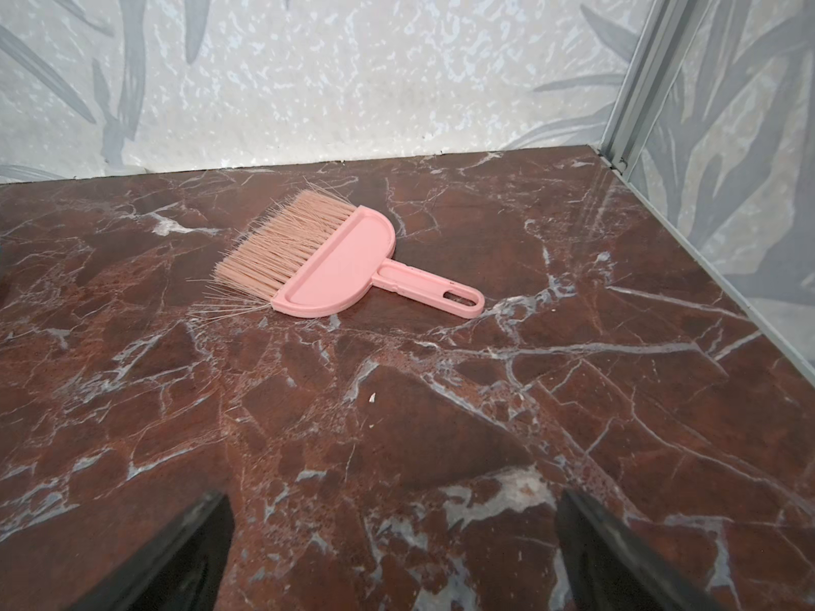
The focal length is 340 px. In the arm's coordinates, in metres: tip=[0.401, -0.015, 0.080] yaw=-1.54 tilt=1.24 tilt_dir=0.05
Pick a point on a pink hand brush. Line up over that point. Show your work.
Pink hand brush: pixel (313, 255)
Spot straight below the gripper: (402, 562)
Error right in the image: about -0.067 m
Error up in the image: about 0.182 m
Image right, in the arm's axes = (cos(yaw), sin(yaw)) = (cos(-1.54), sin(-1.54)) = (0.031, -1.000)
Image up, in the arm's axes = (-sin(yaw), cos(yaw)) = (1.000, 0.031)
Move = error right * image right + error up * image up = -0.067 * (0.031, -1.000) + 0.182 * (1.000, 0.031) = (0.180, 0.073) m
New position = tip + move = (0.401, -0.015) + (0.180, 0.073) = (0.581, 0.058) m
Distance to move = sqrt(0.180^2 + 0.073^2) = 0.194 m
Lined up already (within 0.02 m)? 0.194 >= 0.02, so no
